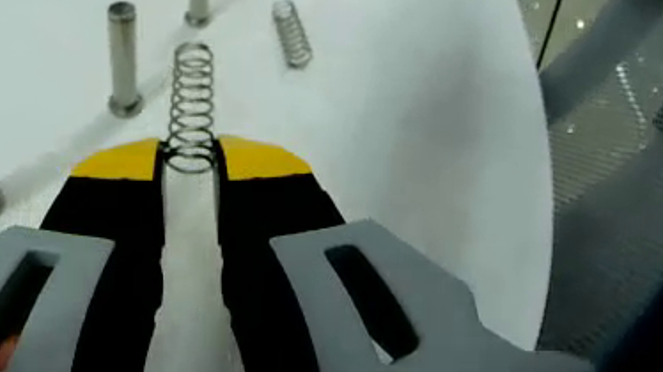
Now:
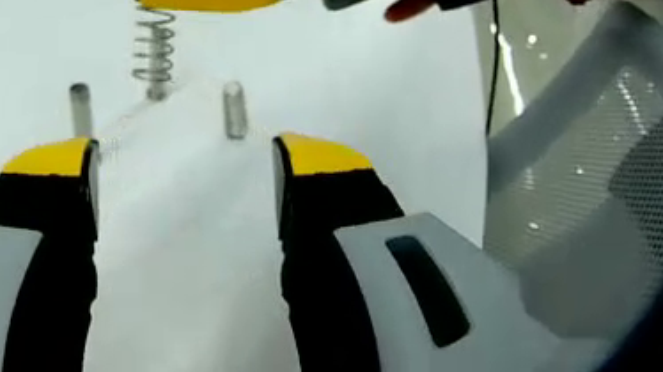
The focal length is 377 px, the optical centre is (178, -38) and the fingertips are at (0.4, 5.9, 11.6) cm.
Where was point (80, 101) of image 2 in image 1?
[122, 25]
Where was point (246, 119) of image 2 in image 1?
[307, 44]
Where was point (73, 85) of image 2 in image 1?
[112, 5]
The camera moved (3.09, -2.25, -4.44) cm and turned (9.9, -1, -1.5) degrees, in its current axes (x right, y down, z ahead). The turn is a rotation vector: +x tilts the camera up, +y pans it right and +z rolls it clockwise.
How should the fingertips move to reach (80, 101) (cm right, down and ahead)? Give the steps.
In image 1: (122, 25)
Lens distortion: too large to triangulate
Depth ≈ 18.5 cm
Right of the camera ≈ -5.2 cm
Down from the camera ≈ 7.4 cm
From the fingertips = (right, down, depth) - fingertips = (-5.2, 7.4, 18.5) - (0.4, 5.9, 11.6) = (-5.6, 1.5, 6.9) cm
Between the fingers? no
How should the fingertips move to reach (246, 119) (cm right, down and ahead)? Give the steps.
In image 1: (307, 44)
Lens distortion: small
Corrected for the turn = (307, 44) rotated by (-9.9, 1, 1.5) degrees = (319, 120)
Parallax in x = 319 - 246 = 73 px
Pixels from centre = 319 - 178 = 141 px
Depth = (focal length · move right - pixels from centre · move ahead) / parallax = (377 · 3.09 - 141 · (-4.44)) / 73 = (1164.93 - (-626.04)) / 73 = 1790.97 / 73 = 24.5 cm
Right of the camera ≈ 4.8 cm
Down from the camera ≈ 11.0 cm
From the fingertips = (right, down, depth) - fingertips = (4.8, 11.0, 24.5) - (0.4, 5.9, 11.6) = (4.4, 5.1, 12.9) cm
Between the fingers? no
